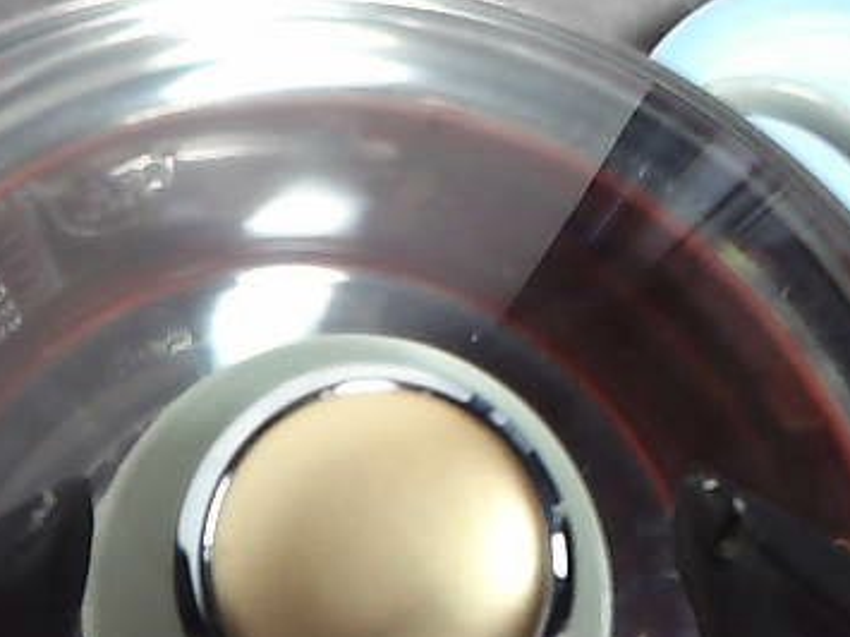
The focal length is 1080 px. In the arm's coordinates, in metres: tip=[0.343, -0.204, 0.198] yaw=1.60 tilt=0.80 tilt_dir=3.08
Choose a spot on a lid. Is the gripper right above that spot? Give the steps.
Lid: pixel (132, 245)
Where the gripper would land: (386, 508)
Error right in the image: about -0.046 m
Error up in the image: about 0.072 m
Image right, in the arm's axes = (cos(yaw), sin(yaw)) = (cos(1.60), sin(1.60)) = (-0.029, 1.000)
Image up, in the arm's axes = (-sin(yaw), cos(yaw)) = (-1.000, -0.029)
Move = error right * image right + error up * image up = -0.046 * (-0.029, 1.000) + 0.072 * (-1.000, -0.029) = (-0.071, -0.048) m
Target = tip + move = (0.343, -0.204) + (-0.071, -0.048) = (0.272, -0.252) m
Distance to move = sqrt((-0.071)^2 + (-0.048)^2) = 0.086 m
Lined up (within 0.02 m)? 0.086 >= 0.02, so no
